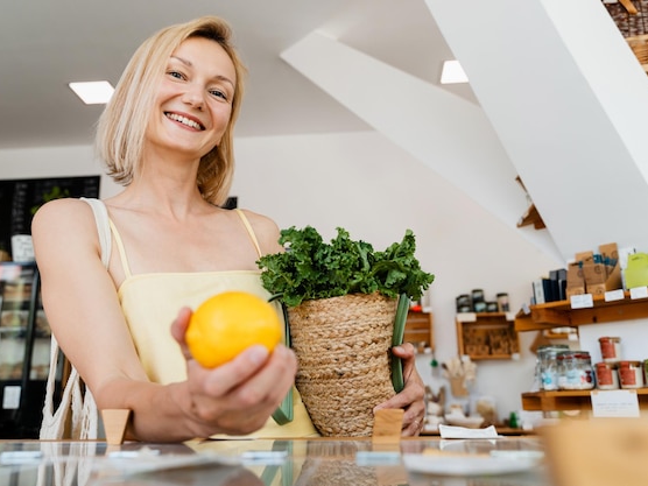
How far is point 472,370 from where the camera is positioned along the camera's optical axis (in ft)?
14.0

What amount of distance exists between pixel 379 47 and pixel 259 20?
0.78 m

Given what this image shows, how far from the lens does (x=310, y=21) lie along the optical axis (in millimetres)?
3511

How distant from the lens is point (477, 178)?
10.4 feet

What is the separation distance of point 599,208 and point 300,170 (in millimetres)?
2724

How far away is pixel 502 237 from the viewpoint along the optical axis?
4579 mm

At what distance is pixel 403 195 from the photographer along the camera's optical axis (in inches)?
186

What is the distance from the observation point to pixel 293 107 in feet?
14.6

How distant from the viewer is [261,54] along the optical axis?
376 centimetres

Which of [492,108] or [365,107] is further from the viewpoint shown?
[365,107]

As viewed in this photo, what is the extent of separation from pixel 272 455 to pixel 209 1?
3194 mm

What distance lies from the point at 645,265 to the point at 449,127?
130 centimetres

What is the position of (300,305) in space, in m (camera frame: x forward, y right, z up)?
(0.99, -0.04, -0.10)

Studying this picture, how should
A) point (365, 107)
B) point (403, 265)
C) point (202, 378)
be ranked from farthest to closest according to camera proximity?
1. point (365, 107)
2. point (403, 265)
3. point (202, 378)

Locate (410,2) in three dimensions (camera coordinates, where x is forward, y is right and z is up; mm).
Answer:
(3342, 473, 1308)

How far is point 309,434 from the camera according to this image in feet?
3.49

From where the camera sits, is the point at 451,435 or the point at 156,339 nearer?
the point at 451,435

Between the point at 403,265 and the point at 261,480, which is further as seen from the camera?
the point at 403,265

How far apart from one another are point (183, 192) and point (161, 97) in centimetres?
21

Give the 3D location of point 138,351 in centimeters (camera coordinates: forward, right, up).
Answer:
(104, -32, -18)

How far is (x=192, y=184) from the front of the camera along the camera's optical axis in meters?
1.32

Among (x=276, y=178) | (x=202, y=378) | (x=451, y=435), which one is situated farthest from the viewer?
(x=276, y=178)

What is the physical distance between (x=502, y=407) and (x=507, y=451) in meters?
4.10
